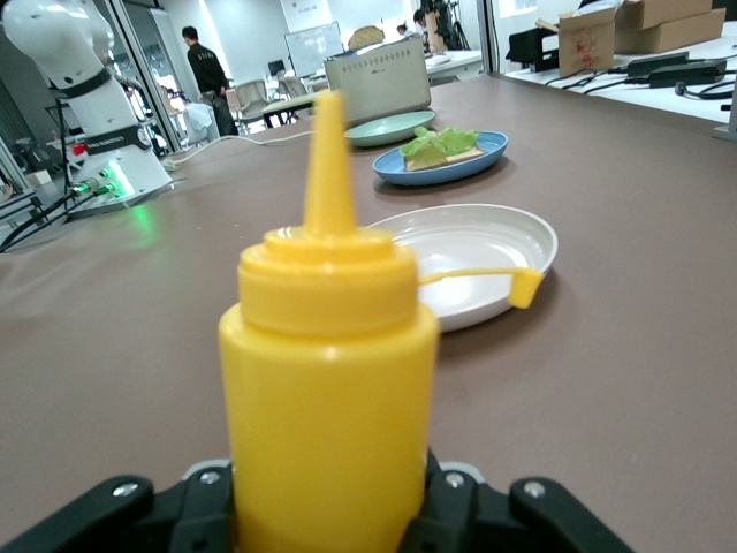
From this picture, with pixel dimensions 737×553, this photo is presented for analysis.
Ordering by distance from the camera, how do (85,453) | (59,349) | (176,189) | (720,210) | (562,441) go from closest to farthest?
1. (562,441)
2. (85,453)
3. (720,210)
4. (59,349)
5. (176,189)

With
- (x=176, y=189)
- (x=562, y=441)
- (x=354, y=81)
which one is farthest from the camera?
(x=354, y=81)

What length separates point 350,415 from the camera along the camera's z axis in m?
0.09

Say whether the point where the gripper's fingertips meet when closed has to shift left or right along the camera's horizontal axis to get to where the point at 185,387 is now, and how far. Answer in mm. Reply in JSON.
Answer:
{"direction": "left", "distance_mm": 124}

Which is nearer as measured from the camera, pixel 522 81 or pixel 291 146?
pixel 291 146

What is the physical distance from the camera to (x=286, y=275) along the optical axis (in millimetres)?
85

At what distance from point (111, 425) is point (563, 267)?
0.35 m

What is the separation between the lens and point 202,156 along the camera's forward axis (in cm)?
134.4

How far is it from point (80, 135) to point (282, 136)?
1.716ft

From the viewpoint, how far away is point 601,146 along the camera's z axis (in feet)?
1.93

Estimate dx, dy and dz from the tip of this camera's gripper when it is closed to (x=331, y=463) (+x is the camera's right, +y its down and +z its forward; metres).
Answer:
(0.003, -0.022, -0.074)

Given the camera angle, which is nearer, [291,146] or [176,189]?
[176,189]

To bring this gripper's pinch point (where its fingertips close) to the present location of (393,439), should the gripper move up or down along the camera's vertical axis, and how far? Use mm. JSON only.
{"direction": "up", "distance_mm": 26}

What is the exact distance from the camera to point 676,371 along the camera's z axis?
233 millimetres

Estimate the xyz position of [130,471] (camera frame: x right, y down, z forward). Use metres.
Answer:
(-0.142, 0.114, 0.260)

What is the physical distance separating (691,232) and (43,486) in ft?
1.60

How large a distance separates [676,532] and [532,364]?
107mm

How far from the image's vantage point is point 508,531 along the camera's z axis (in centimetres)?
10.3

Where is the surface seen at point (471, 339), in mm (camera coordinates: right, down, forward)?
(66, 40, 296)

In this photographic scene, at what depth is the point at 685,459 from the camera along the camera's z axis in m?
0.19

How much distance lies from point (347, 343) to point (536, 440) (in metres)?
0.17

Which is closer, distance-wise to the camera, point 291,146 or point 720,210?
point 720,210

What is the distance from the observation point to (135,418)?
0.994ft

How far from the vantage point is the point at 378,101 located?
3.750 ft

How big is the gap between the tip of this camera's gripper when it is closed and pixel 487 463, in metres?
0.09

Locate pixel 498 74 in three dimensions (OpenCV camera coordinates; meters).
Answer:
(0.419, -0.676, 1.466)

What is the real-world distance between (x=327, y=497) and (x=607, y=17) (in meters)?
1.28
